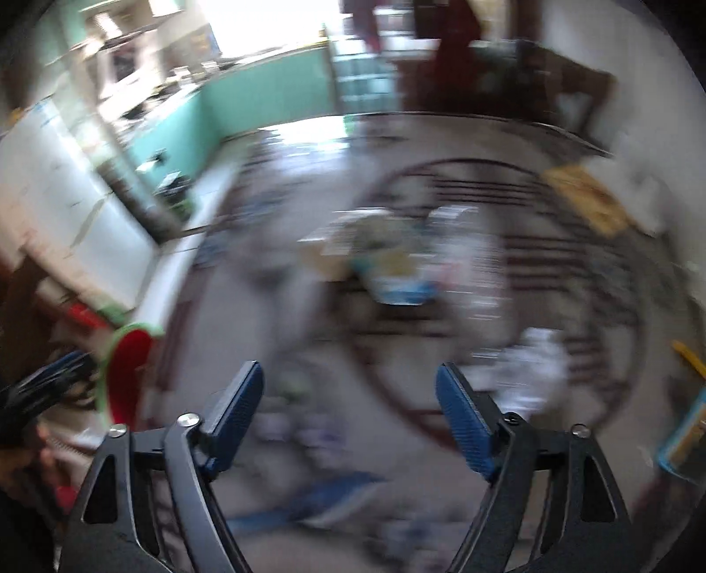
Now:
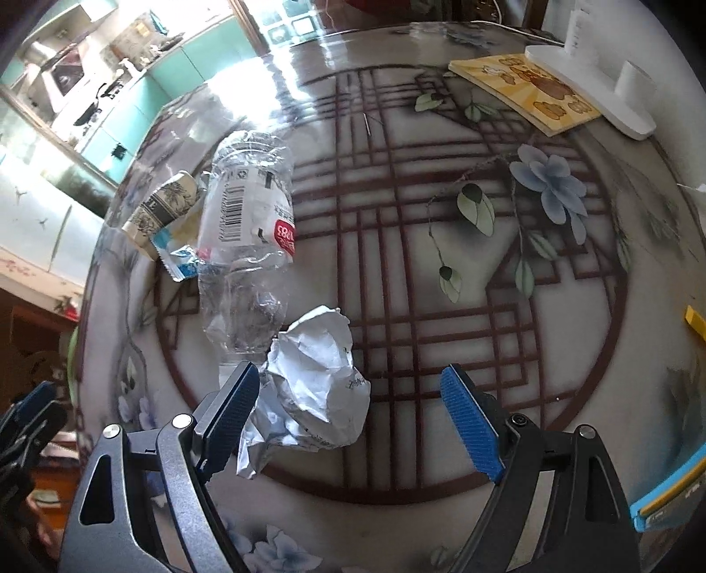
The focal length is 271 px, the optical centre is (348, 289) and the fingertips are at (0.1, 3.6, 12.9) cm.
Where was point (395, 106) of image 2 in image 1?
[501, 202]
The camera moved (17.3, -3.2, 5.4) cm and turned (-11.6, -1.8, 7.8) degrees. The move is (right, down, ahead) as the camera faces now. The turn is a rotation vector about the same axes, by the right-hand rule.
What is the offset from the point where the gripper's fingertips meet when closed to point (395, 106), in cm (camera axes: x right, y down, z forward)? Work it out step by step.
Same point in image 1: (501, 202)
Lens distortion: too large to triangulate
Depth ~ 21.8 cm
Right of the camera ~ 4.7 cm
Down from the camera ~ -18.0 cm
From the fingertips = (right, down, depth) - fingertips = (4.7, -18.0, 21.8) - (0.1, 3.6, 12.9) = (4.6, -21.6, 8.9) cm
Would the fingertips close on that exact spot? no
